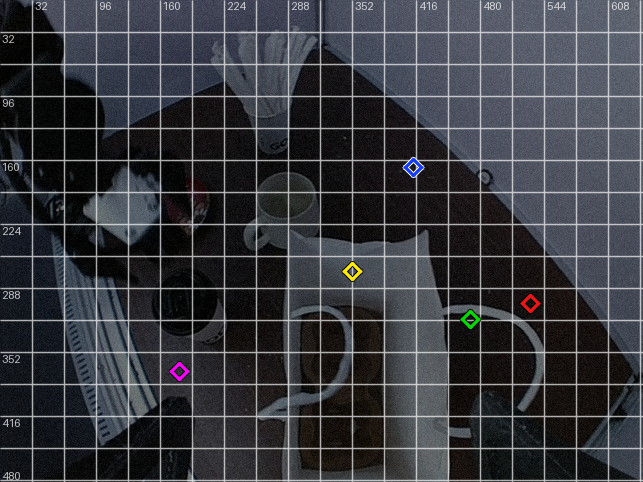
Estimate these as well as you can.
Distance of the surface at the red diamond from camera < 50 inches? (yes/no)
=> yes
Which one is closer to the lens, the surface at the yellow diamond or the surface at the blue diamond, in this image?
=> Should be the surface at the yellow diamond.
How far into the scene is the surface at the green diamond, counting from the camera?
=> Approximately 19.5 inches.
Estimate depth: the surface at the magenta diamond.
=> Approximately 17.8 inches.
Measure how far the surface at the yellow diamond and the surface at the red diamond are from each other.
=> Best guess: 15.5 inches.
